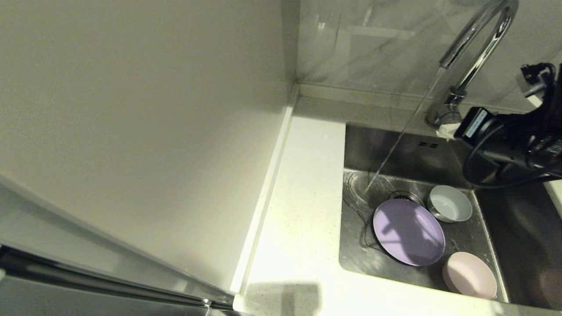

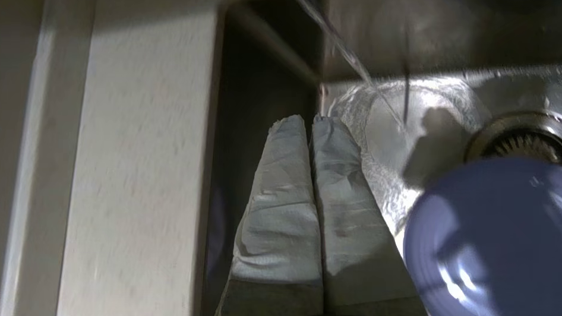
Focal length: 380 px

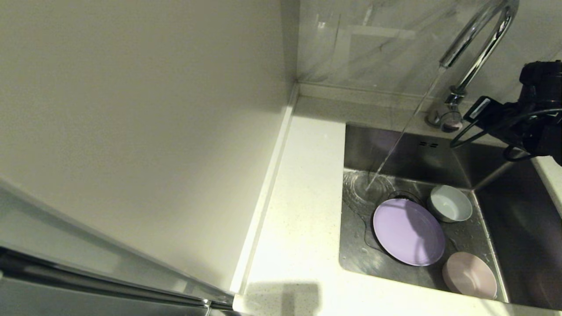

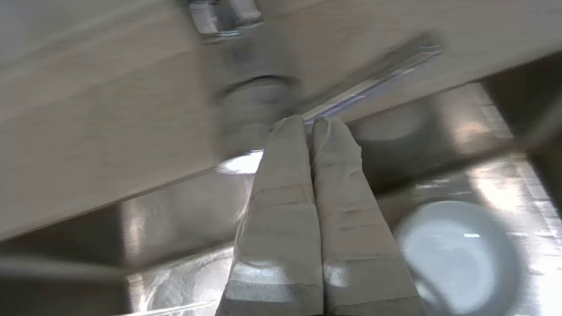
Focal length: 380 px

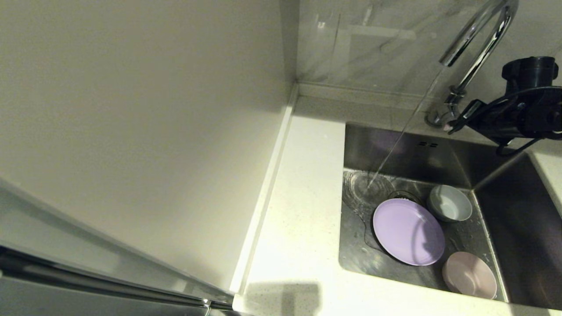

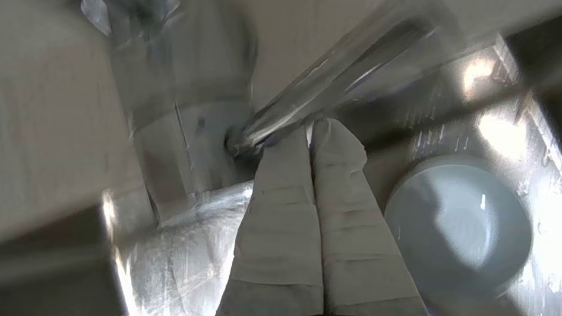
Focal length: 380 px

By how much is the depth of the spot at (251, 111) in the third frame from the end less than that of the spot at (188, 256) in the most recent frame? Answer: 23.5 centimetres.
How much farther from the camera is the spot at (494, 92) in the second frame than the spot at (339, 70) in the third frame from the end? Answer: 16.4 centimetres.
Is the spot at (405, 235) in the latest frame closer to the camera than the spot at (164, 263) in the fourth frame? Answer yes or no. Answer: Yes.
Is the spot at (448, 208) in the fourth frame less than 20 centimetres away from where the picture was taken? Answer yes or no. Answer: No.
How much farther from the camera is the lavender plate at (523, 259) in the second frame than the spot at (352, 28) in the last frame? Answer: 18.2 centimetres.
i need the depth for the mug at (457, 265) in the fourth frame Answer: 39.0 centimetres.
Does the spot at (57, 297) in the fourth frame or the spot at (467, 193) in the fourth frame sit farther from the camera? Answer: The spot at (467, 193) in the fourth frame.
